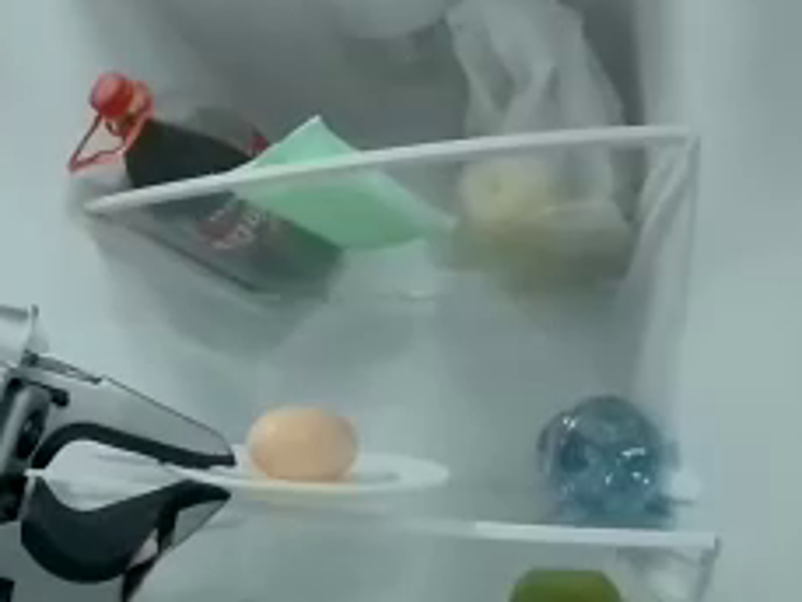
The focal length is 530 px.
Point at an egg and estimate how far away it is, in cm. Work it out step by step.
Pixel: (295, 442)
Opposite edges: (250, 444), (355, 444)
Apparent size = 355 - 250 = 105 px
Actual size: about 5.4 cm
Depth = focal length * actual size / apparent size = 530 * 5.4 / 105 = 27.3 cm
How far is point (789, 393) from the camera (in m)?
0.162
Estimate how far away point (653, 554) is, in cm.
32.1
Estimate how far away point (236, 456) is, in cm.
26.3
